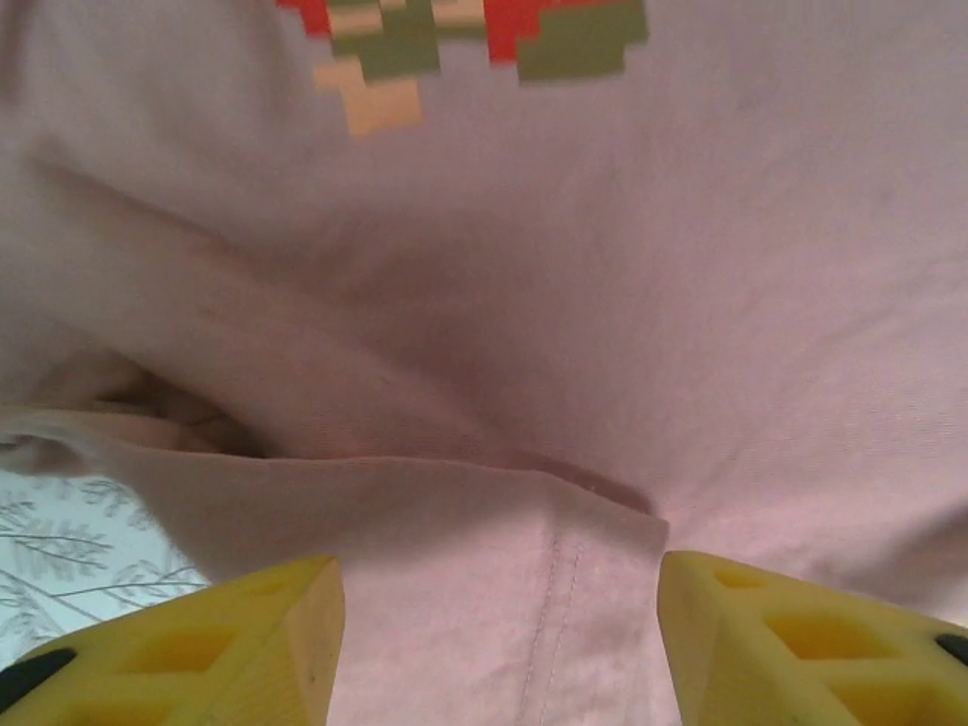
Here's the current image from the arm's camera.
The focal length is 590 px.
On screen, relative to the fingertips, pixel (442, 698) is lower.
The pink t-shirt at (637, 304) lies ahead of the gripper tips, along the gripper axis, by 8 cm.
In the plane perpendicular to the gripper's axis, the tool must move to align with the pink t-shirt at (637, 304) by 4 cm right and 2 cm up.
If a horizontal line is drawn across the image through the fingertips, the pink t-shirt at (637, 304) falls above it.
